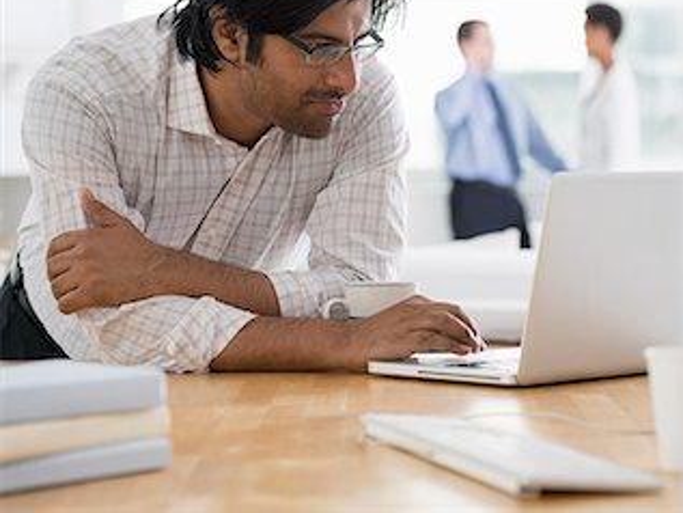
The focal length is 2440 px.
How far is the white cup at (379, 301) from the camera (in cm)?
302.7
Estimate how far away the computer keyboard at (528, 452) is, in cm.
214.8
